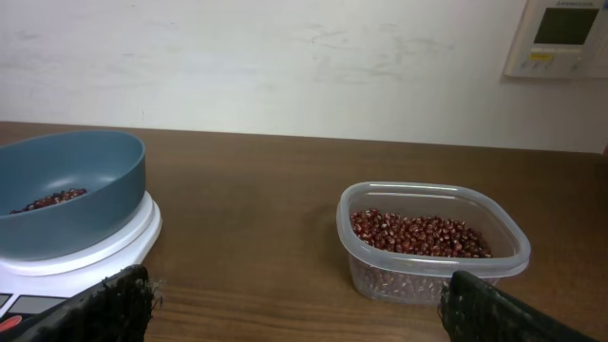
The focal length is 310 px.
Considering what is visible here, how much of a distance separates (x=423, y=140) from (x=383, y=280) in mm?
424

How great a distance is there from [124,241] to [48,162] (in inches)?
5.81

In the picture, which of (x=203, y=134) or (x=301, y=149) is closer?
(x=301, y=149)

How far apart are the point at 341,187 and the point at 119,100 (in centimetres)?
48.3

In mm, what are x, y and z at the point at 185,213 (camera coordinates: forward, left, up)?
(400, 150, -55)

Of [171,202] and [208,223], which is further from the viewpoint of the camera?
[171,202]

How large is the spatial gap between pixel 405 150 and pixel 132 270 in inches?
22.14

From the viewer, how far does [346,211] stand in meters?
0.291

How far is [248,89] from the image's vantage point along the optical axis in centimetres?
59.0

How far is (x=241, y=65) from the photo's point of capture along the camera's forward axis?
56.9 centimetres

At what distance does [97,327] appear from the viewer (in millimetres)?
71

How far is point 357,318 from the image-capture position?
276mm

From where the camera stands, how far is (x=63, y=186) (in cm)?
36.0

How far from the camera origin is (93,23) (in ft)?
1.801

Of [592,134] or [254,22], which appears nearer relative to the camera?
[254,22]

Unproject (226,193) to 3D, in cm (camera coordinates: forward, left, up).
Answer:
(44.3, 10.7, -3.2)

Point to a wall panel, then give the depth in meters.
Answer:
(560, 38), 0.498 meters

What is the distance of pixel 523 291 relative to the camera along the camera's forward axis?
0.307 meters
